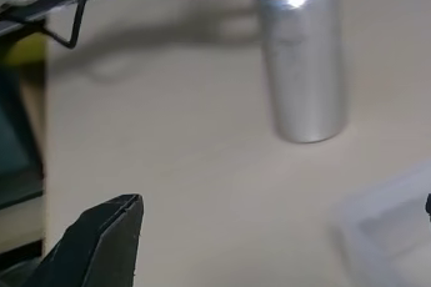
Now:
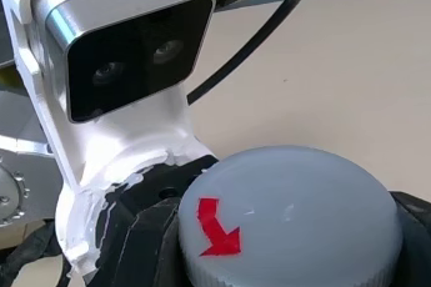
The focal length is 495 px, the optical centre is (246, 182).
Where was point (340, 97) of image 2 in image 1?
hidden
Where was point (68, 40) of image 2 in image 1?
out of view
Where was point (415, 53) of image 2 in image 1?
out of view
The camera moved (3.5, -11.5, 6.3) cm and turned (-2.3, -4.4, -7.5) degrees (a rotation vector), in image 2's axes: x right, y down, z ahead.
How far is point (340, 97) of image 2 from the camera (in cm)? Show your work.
Match in image 1: hidden, so can't triangulate
Estimated depth ≈ 47.0 cm
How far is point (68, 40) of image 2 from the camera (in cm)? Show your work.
Match in image 1: out of view, so can't triangulate
Estimated depth ≈ 12.6 cm
